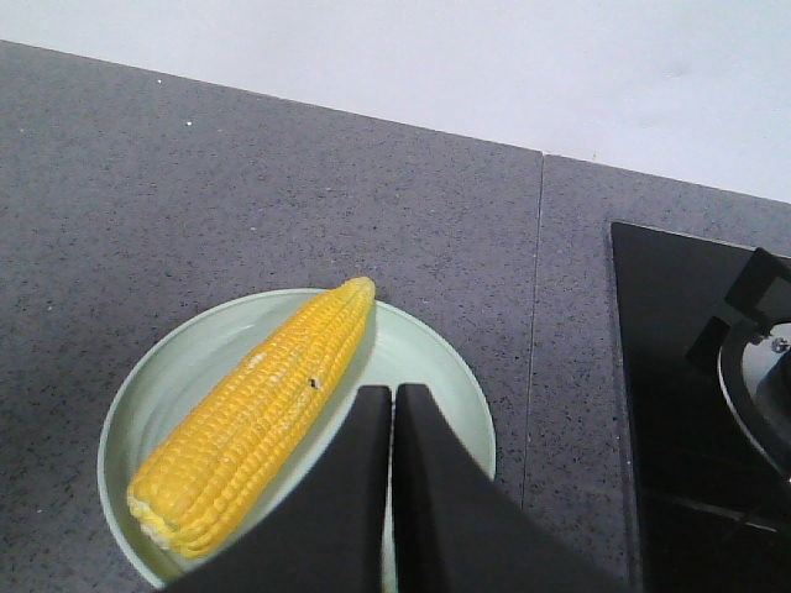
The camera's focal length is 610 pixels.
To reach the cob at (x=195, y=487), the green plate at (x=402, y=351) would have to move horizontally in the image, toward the left.
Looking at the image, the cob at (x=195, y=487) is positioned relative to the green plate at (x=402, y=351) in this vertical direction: down.
